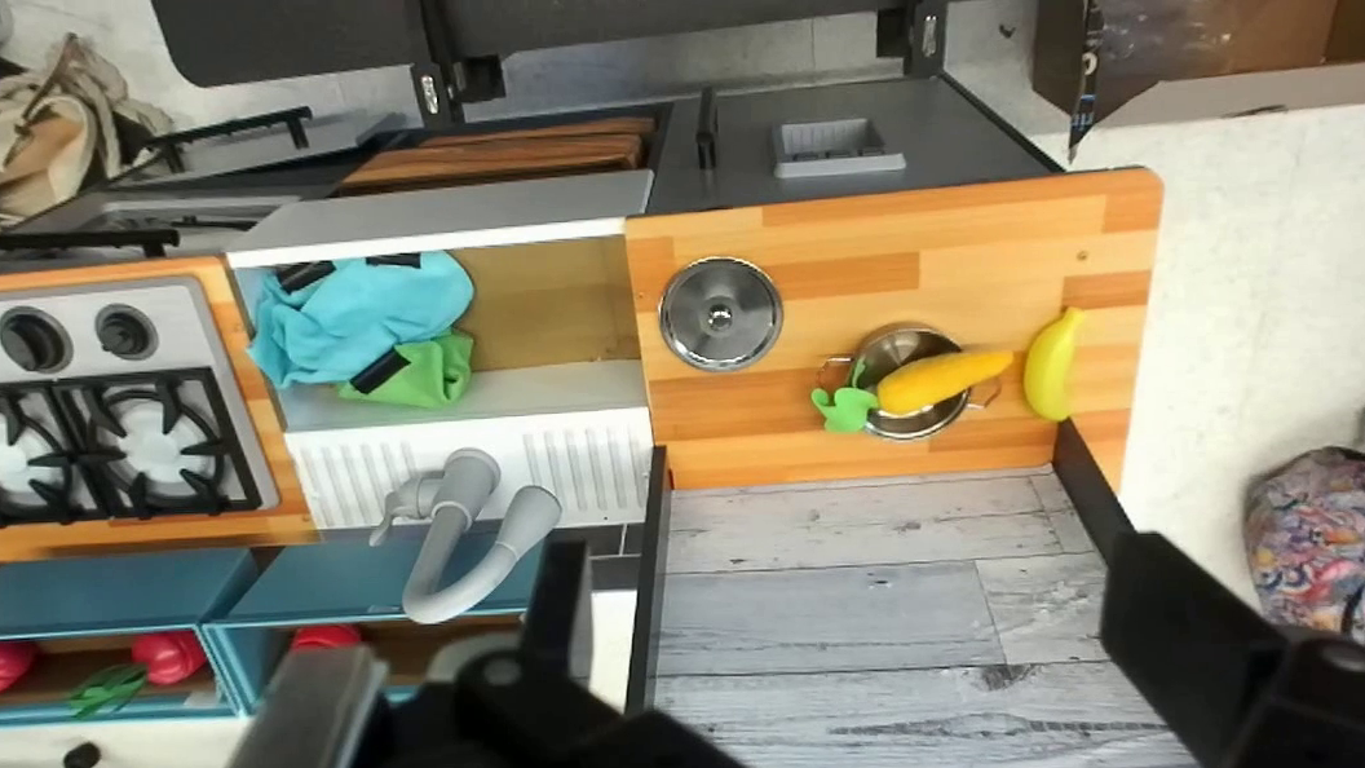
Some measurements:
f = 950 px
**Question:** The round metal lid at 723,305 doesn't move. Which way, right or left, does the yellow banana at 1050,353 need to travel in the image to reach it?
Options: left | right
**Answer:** left

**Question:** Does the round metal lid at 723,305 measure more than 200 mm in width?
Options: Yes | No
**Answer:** No

